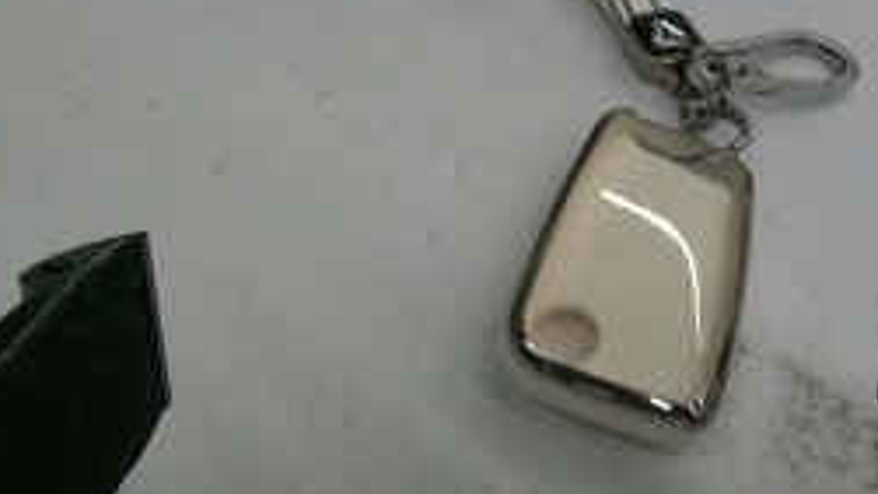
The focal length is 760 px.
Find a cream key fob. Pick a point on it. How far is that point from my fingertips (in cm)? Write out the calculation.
Where the fingertips would meet: at (500, 274), depth ≈ 11.2 cm
Cream key fob: at (624, 317), depth ≈ 14.3 cm
Ahead = object depth - fingertip depth = 14.3 - 11.2 = 3.1 cm
Right of the fingertips ≈ 2.6 cm
Down from the fingertips ≈ 1.0 cm
Distance = √(ahead² + right² + down²) = √(3.1² + 2.6² + 1.0²) = 4.2 cm
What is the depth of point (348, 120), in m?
0.187
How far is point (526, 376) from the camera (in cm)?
13.8
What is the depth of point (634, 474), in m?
0.134
